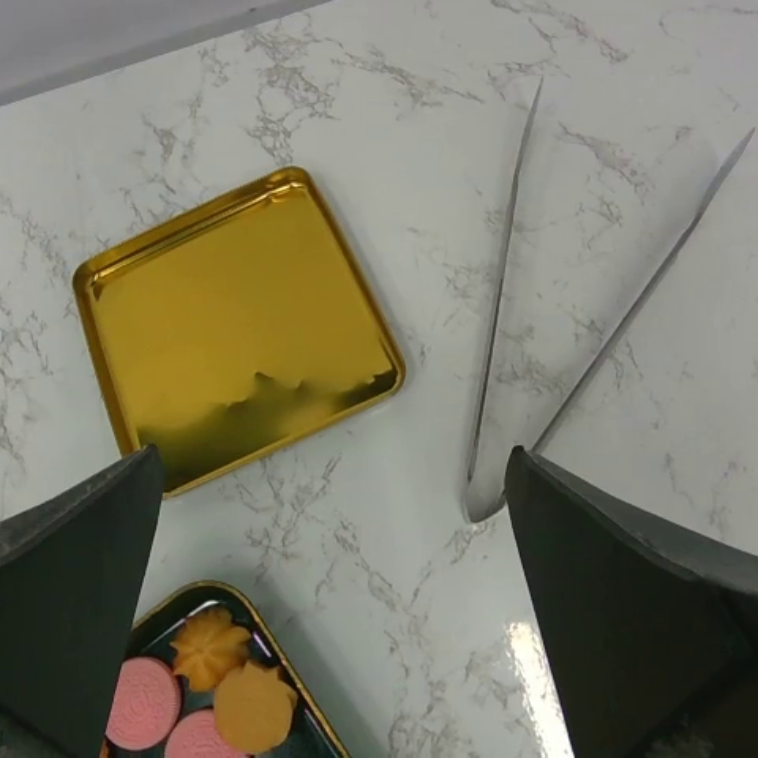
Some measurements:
**As seen in the frame, on which horizontal side of the tray at 237,332 are the fingertips?**
right

**On the screen, to get to the plain orange cookie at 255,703, which vertical direction does the tray at 237,332 need to take?**
down

**On which side of the gripper does the plain orange cookie appear in the picture, right or left?**
left

